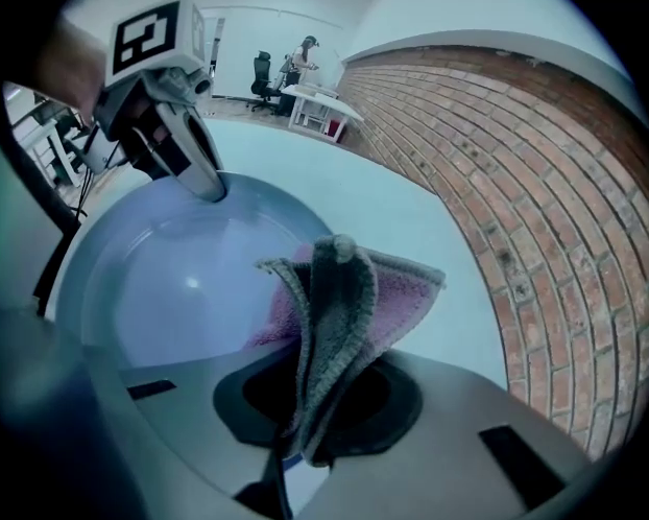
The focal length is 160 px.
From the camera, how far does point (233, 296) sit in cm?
12.0

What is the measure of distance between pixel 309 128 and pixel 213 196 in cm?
121.0

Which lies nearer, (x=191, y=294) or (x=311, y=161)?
(x=191, y=294)

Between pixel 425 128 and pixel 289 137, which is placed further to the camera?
pixel 425 128

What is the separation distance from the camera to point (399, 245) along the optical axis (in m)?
0.237

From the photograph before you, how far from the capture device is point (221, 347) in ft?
0.330

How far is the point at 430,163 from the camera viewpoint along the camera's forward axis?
52.7 cm

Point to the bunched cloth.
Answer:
(341, 309)

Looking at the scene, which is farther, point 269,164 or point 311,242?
point 269,164

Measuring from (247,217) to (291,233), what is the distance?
0.158 feet

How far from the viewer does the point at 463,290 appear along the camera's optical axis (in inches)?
10.32

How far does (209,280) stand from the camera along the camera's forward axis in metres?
0.117

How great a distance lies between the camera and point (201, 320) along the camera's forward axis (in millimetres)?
103

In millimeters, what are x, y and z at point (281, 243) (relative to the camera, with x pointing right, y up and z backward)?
(-43, 16, -152)

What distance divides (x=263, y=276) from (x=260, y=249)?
1.03 inches

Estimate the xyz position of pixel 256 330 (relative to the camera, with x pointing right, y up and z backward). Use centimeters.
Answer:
(-5.5, -5.8, -11.6)

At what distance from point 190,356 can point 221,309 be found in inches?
1.83

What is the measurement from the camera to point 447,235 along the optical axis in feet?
1.144
